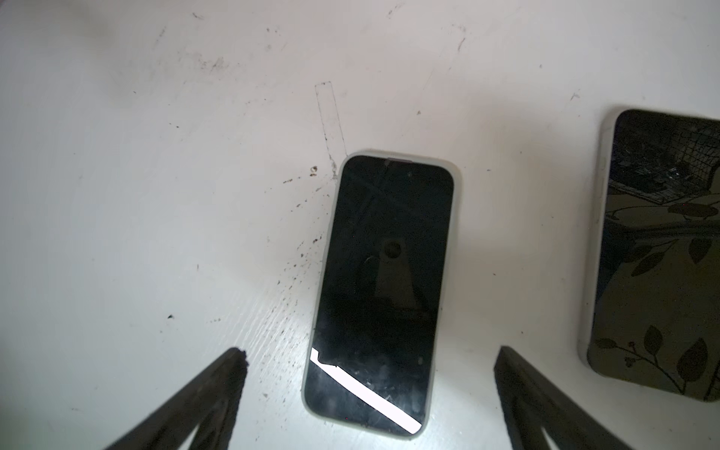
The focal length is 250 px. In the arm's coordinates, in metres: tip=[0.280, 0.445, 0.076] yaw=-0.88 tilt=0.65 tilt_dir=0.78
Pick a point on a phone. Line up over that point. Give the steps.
Phone: pixel (384, 291)
Going straight down, the gripper lands at: (373, 327)
Offset right in the picture ~ 0.007 m
Offset up in the picture ~ 0.019 m
Picture right, in the arm's axes = (cos(yaw), sin(yaw)) = (cos(-0.88), sin(-0.88)) = (0.637, -0.771)
Picture up, in the arm's axes = (-sin(yaw), cos(yaw)) = (0.771, 0.637)
Move = offset right * picture right + offset up * picture up = 0.007 * (0.637, -0.771) + 0.019 * (0.771, 0.637) = (0.019, 0.007) m
Goal = tip + move = (0.280, 0.445) + (0.019, 0.007) = (0.299, 0.452) m
Length of the move = sqrt(0.019**2 + 0.007**2) = 0.02025 m
Lined up to begin with (within 0.02 m)? 0.02025 >= 0.02, so no
